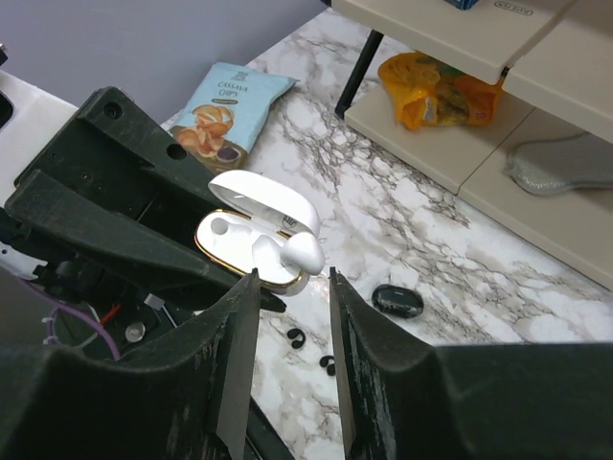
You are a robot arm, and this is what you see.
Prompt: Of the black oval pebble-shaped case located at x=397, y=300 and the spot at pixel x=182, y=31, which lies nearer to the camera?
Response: The black oval pebble-shaped case located at x=397, y=300

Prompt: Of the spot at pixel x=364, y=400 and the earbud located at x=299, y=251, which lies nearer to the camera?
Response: The spot at pixel x=364, y=400

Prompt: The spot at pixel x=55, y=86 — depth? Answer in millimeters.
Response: 607 mm

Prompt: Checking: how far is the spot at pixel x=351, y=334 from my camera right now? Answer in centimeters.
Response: 8.9 cm

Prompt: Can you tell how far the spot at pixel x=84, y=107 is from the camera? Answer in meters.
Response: 0.173 m

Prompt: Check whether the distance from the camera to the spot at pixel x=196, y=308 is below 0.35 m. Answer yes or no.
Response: Yes

